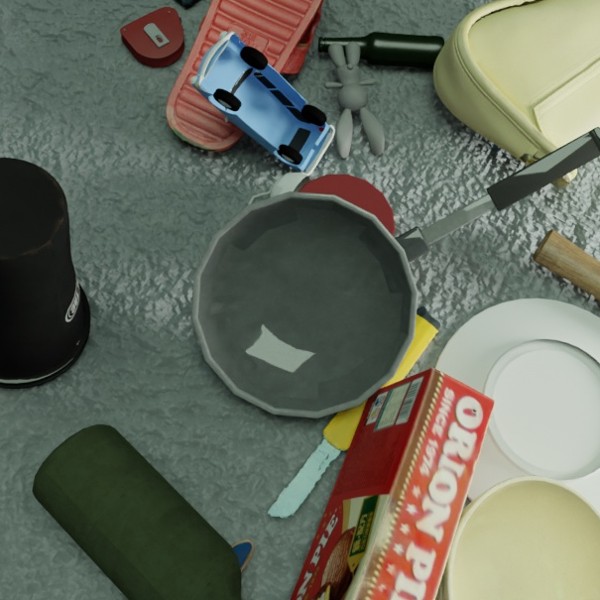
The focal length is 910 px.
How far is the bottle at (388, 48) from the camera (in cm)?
89.5
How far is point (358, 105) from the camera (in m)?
0.842
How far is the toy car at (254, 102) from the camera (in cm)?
78.8
